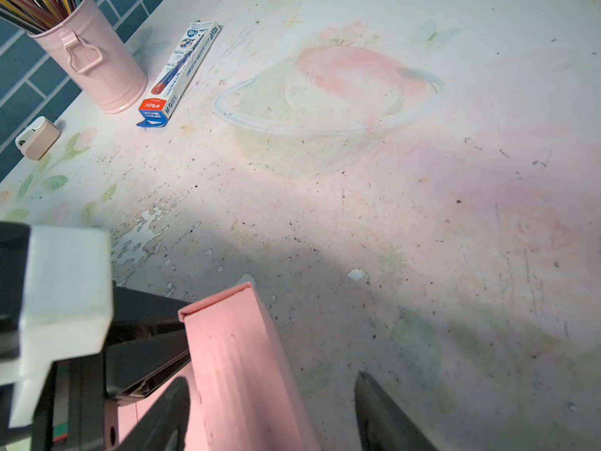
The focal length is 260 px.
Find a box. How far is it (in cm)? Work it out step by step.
Pixel: (176, 75)
Endpoints: (145, 127), (206, 22)
Span in the image = sqrt((206 - 145)^2 + (127 - 22)^2) = 121 px
Real span: about 19.7 cm
Distance = focal length * real span / span in the image = 260 * 19.7 / 121 = 42.3 cm
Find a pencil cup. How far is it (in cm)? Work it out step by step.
Pixel: (84, 45)
Endpoints: (71, 77), (121, 41)
Span in the image = sqrt((121 - 71)^2 + (77 - 41)^2) = 62 px
Real span: about 8.6 cm
Distance = focal length * real span / span in the image = 260 * 8.6 / 62 = 36.1 cm
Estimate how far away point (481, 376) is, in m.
0.18
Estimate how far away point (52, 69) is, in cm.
48.7
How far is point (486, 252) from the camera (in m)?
0.20
